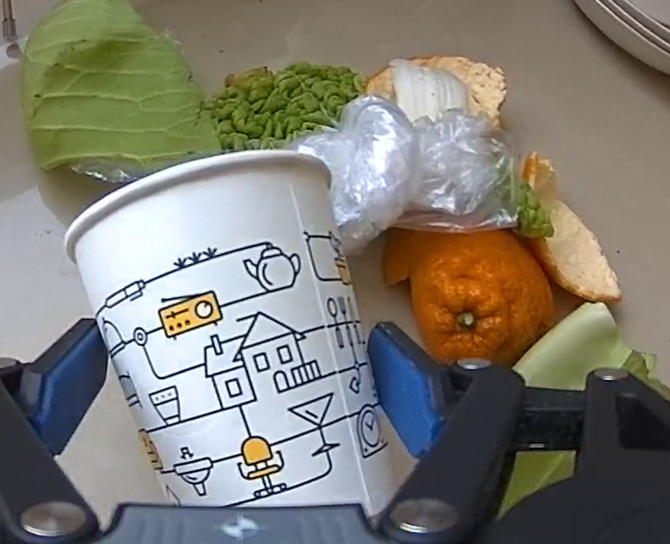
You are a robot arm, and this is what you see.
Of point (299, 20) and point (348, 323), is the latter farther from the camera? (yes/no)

no

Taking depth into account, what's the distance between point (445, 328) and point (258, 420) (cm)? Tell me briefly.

About 12.3 centimetres.

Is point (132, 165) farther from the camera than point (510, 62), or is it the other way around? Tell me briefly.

Point (510, 62) is farther.

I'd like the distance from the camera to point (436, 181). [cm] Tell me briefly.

About 21.3 centimetres from the camera.

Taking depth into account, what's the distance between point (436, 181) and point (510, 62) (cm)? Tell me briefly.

Straight line: 17.4 centimetres.

